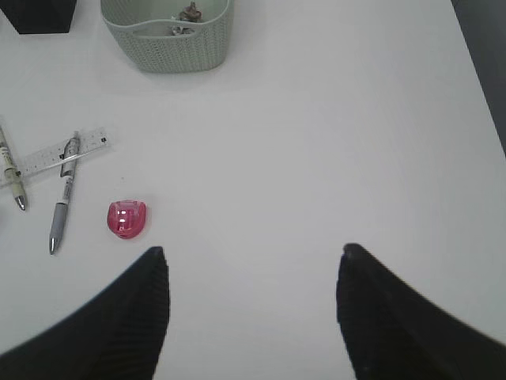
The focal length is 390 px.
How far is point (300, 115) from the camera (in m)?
0.484
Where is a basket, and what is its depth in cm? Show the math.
Position in the image: (141, 24)
Opposite edges: (114, 36), (229, 36)
Span in pixels = 229 − 114 = 115 px
Actual span ≈ 13.4 cm
Depth = focal length × actual span / span in pixels = 390 × 13.4 / 115 = 45.4 cm
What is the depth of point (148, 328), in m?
0.098
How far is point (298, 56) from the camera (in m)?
0.524
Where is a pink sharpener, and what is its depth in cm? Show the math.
Position in the image: (127, 214)
Opposite edges: (126, 200), (126, 238)
Span in pixels = 238 − 200 = 38 px
Actual span ≈ 4.1 cm
Depth = focal length × actual span / span in pixels = 390 × 4.1 / 38 = 42.1 cm
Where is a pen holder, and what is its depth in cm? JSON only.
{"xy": [32, 16], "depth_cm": 52.6}
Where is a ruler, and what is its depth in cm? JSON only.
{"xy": [46, 158], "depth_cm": 45.8}
